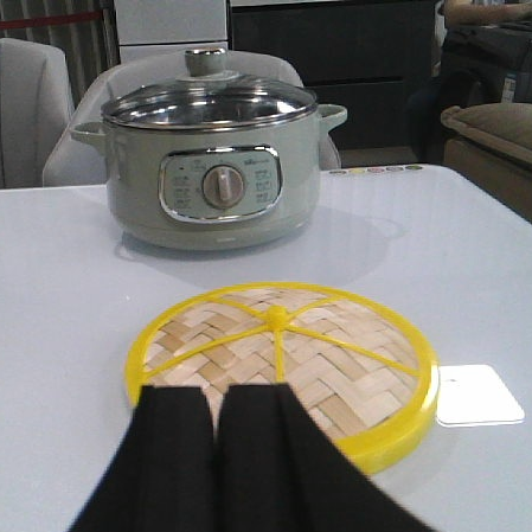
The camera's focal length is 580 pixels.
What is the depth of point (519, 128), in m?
1.369
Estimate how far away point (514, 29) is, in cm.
176.9
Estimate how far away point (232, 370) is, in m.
0.380
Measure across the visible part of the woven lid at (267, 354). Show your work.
True size ≈ 21.5 cm
Edges: (154, 321), (435, 405)
Apparent size = √((435 − 154)² + (405 − 321)²) = 293 px
